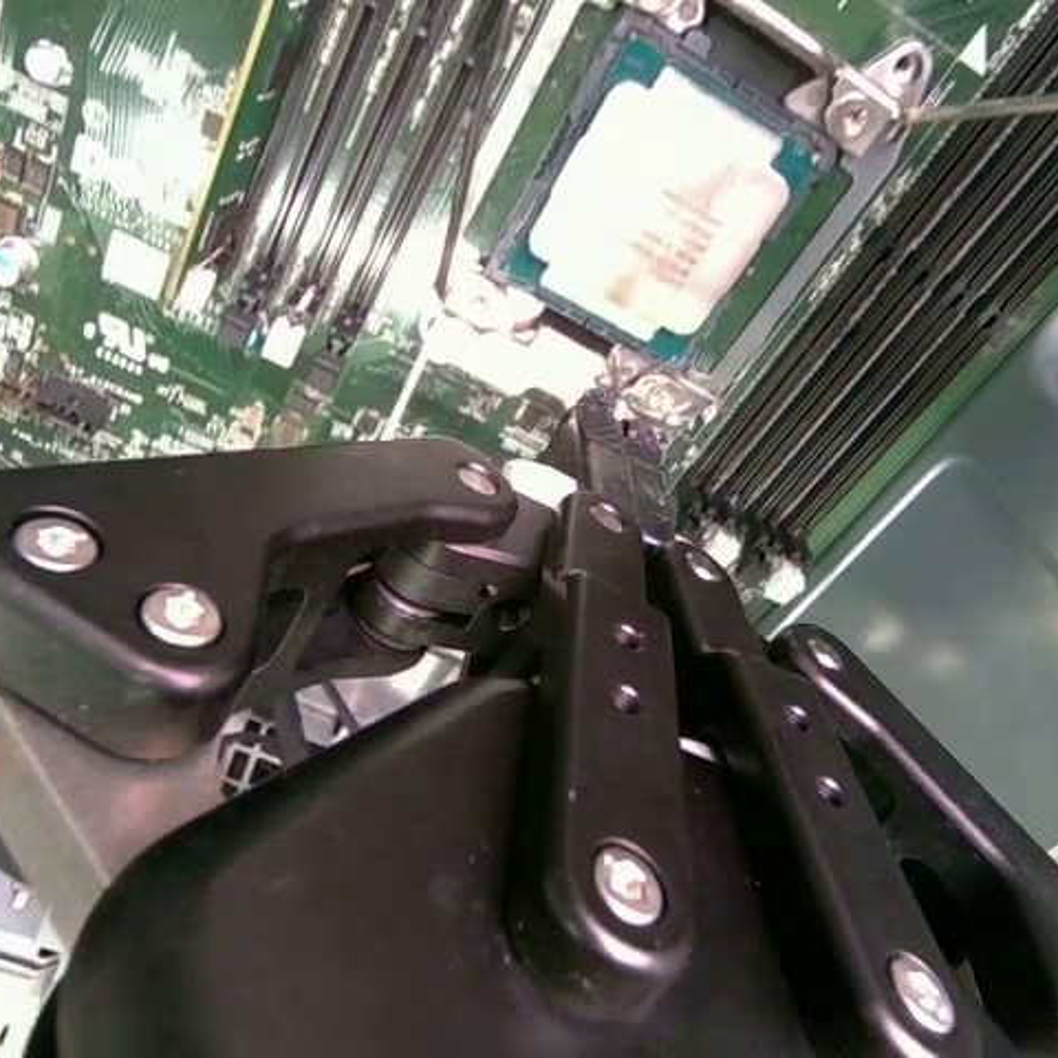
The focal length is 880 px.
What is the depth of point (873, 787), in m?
0.10
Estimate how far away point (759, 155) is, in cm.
17.2
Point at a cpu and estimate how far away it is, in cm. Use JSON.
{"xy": [677, 199], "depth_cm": 17.7}
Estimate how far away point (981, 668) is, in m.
0.17
